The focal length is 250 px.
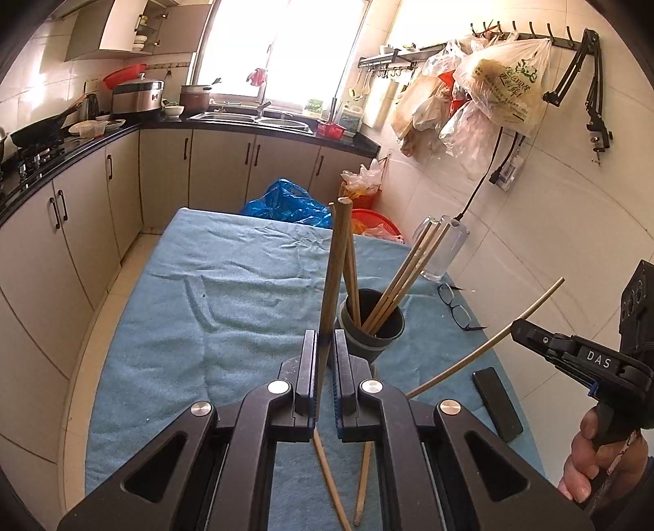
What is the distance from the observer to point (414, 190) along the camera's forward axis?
1.01m

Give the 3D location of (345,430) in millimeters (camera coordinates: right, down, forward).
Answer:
(6, 48, 65)

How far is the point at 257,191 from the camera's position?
4.558 ft

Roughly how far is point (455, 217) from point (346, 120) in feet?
4.06

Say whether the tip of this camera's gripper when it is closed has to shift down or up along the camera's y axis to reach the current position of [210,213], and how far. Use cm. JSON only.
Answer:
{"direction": "up", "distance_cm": 16.9}

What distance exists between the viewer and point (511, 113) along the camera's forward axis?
404mm

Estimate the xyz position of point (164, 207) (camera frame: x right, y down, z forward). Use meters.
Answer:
(-1.018, -0.411, 1.314)

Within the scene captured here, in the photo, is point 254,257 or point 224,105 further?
point 224,105

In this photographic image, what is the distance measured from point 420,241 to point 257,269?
0.28 metres

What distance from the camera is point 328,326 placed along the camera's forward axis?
0.12 meters

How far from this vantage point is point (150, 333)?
0.27m

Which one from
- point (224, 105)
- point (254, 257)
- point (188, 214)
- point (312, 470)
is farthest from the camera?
point (224, 105)

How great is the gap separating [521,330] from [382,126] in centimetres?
148.4

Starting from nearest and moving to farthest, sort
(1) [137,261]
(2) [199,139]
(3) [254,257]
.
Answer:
(3) [254,257], (2) [199,139], (1) [137,261]

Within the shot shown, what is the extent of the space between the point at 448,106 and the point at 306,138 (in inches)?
30.84

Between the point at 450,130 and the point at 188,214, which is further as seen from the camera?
the point at 450,130

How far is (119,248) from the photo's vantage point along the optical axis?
3.488 feet

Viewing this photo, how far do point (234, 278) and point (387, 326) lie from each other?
0.26 meters

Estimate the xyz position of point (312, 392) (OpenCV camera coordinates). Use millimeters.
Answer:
(-4, 40, 78)

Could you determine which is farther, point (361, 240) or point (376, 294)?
point (361, 240)

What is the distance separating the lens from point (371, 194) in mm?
1265

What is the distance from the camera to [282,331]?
0.35m

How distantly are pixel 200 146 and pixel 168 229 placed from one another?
3.265 ft

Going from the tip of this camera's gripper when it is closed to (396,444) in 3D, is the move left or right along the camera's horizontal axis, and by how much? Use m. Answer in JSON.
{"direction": "right", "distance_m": 0.019}

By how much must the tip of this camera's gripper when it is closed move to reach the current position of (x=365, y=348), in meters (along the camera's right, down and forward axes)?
(0.047, 0.054, 0.149)

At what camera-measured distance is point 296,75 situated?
1.42 meters

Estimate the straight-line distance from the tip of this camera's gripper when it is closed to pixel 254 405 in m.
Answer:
0.07
